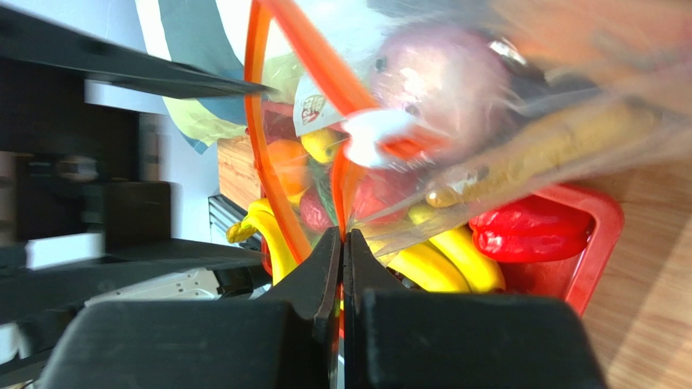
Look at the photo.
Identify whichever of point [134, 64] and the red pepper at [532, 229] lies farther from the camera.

the red pepper at [532, 229]

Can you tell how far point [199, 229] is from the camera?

0.918 m

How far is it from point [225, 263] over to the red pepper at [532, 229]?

0.234 m

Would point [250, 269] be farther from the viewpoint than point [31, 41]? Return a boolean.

true

